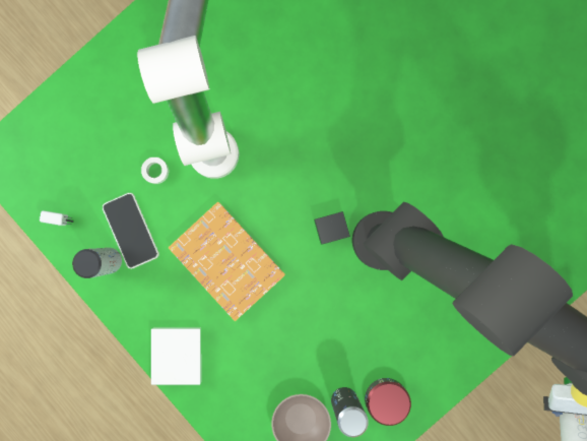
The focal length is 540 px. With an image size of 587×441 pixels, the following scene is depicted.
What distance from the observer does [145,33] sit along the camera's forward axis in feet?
3.601

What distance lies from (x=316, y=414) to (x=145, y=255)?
46.3cm

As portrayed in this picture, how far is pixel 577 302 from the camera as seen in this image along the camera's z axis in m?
1.793

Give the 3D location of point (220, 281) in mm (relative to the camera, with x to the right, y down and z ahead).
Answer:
(-143, 121, 1066)

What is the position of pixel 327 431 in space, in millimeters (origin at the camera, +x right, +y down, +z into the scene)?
(65, 407, 1053)

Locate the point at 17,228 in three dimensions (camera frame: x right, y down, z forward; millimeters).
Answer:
(-913, 25, 1754)

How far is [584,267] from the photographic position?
1.106 metres

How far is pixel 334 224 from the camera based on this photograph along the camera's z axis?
1065 millimetres

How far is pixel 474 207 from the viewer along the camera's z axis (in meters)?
1.104

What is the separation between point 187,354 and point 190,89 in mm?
548

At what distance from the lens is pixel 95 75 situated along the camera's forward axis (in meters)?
1.093

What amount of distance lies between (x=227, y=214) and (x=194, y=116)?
0.298 m

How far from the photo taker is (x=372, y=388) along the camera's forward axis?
105.8cm

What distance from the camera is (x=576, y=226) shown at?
1.108m

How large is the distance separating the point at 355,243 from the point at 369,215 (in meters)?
0.059

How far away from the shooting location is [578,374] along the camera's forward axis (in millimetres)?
744

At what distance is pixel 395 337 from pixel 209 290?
0.380 meters
